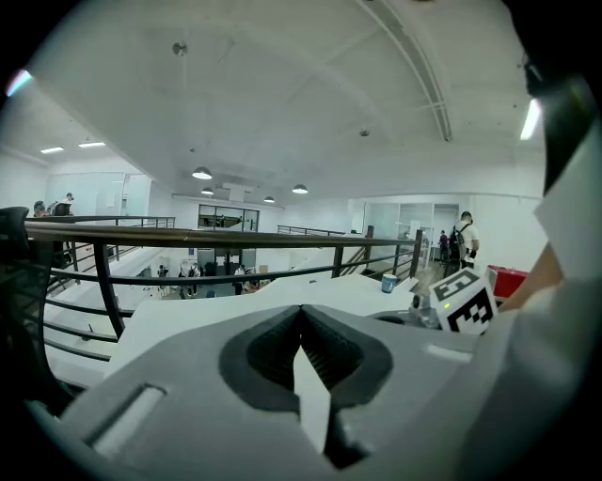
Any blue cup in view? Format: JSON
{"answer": true}
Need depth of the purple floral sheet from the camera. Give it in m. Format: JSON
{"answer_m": null}
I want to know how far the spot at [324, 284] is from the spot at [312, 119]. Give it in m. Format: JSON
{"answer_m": 3.66}
